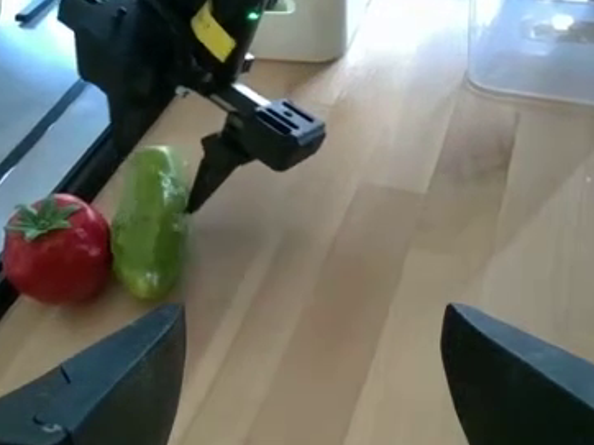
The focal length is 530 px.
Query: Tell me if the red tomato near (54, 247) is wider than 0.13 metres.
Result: No
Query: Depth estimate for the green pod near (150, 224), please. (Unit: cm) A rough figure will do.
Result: Approx. 33 centimetres
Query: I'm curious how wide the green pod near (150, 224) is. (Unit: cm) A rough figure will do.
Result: Approx. 5 centimetres
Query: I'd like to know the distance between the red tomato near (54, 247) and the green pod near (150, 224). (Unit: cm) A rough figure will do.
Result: Approx. 6 centimetres
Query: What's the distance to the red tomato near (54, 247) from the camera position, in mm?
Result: Approx. 312 millimetres
